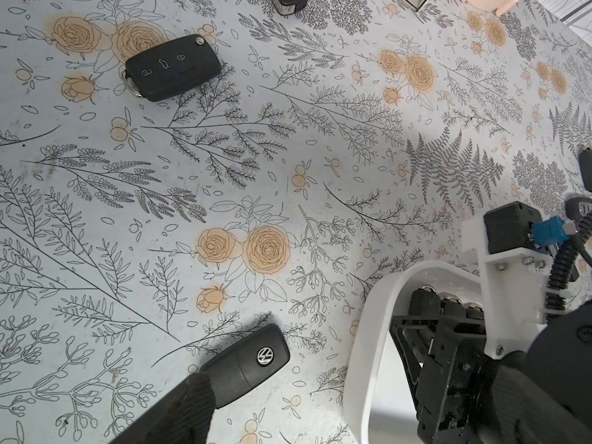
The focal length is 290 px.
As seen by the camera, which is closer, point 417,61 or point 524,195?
point 417,61

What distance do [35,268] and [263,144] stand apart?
6.88 inches

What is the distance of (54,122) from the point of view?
0.789 ft

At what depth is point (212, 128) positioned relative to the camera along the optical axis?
26.6 cm

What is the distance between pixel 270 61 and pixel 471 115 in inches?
10.15

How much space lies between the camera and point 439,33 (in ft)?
1.147

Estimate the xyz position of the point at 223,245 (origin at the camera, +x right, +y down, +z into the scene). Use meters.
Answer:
(-0.056, 0.018, 0.257)

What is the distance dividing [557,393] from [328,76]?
29.5cm

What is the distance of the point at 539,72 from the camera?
396 mm

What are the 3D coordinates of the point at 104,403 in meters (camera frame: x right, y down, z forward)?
(-0.125, 0.114, 0.227)

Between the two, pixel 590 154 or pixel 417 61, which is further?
pixel 590 154

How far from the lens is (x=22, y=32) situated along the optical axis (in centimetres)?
24.3

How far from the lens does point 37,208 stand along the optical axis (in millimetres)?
232

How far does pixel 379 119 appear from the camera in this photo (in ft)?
1.018

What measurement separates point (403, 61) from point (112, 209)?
1.051 ft

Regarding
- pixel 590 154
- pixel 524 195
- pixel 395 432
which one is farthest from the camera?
pixel 590 154

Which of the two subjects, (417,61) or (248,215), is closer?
(248,215)

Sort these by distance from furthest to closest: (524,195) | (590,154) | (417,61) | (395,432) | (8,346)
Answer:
(590,154)
(524,195)
(417,61)
(395,432)
(8,346)

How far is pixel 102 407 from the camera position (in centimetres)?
22.7

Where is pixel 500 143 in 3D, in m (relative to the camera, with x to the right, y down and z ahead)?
(0.278, -0.099, 0.356)

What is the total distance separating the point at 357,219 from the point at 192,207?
14.7 centimetres

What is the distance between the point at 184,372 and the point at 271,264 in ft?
0.318

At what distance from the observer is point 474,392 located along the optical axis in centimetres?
16.4
